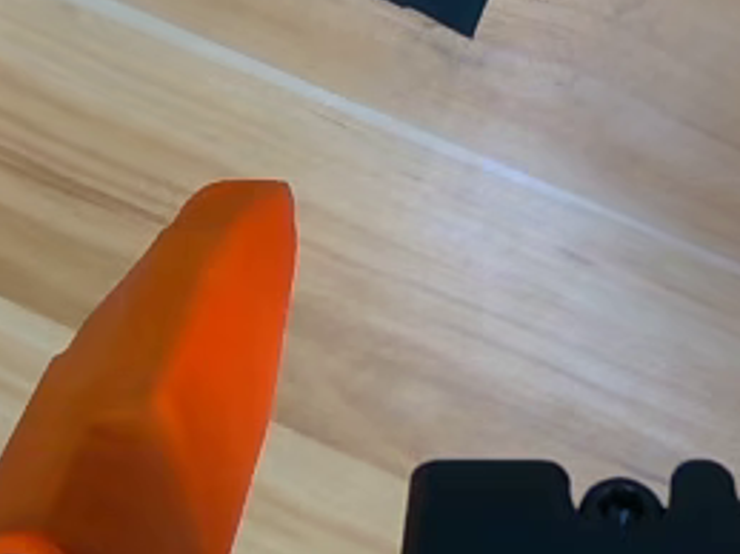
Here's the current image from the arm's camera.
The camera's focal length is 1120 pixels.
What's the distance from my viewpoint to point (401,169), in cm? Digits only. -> 30.2
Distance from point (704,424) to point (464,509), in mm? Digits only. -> 225
